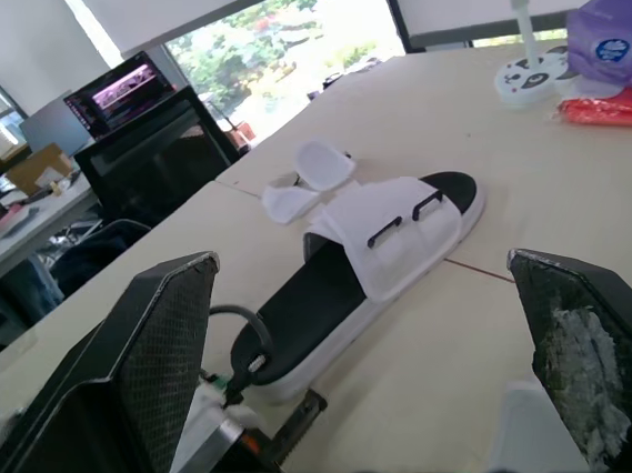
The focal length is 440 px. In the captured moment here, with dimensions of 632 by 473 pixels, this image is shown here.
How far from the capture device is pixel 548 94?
0.43 meters

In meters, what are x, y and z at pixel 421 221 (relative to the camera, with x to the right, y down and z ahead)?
(0.079, -0.011, 0.323)

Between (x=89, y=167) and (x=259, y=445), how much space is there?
1.18 meters

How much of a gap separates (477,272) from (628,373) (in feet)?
0.85

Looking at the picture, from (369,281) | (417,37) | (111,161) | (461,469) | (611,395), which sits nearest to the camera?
(611,395)

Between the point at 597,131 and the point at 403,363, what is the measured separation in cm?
26.5

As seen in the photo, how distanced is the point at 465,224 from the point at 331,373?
155mm

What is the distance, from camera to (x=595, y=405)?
0.221ft

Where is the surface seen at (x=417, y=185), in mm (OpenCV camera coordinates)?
(81, -40, 347)

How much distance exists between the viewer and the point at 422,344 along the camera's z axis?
289mm

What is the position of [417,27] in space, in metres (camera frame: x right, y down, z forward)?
(0.215, -0.446, 0.909)

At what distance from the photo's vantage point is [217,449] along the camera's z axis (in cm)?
18.4

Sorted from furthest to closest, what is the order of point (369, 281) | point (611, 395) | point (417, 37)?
point (417, 37)
point (369, 281)
point (611, 395)

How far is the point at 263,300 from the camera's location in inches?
15.96

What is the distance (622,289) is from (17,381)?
0.66 meters

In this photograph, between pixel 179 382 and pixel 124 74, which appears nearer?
pixel 179 382

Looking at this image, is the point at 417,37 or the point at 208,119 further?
the point at 208,119

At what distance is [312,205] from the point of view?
40.0 centimetres

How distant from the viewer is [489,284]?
29.7 centimetres

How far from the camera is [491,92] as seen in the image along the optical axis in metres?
0.49

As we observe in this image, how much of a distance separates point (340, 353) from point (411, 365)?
58 millimetres

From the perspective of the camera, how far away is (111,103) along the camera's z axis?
143.4 cm
